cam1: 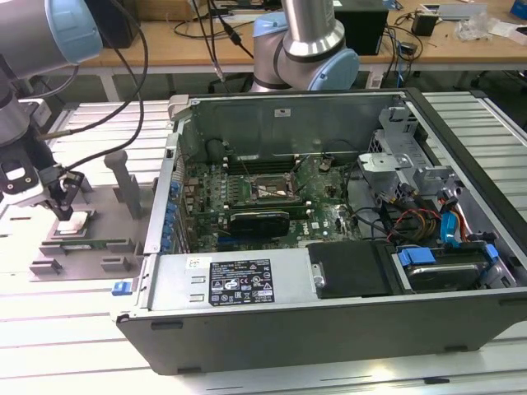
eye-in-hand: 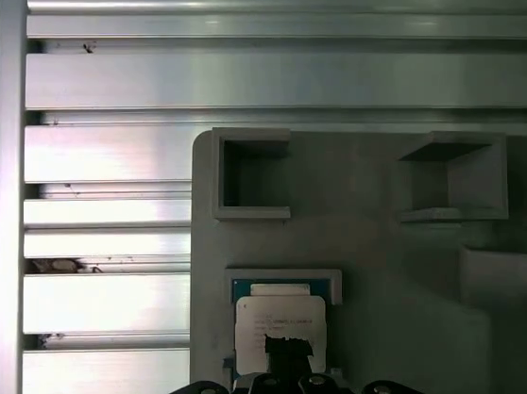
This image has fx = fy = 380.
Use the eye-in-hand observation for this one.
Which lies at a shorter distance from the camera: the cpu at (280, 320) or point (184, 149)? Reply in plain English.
the cpu at (280, 320)

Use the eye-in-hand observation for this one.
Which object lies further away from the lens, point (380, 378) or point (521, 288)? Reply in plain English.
Point (380, 378) is the more distant one.

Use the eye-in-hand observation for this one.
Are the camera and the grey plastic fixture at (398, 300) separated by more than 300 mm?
No

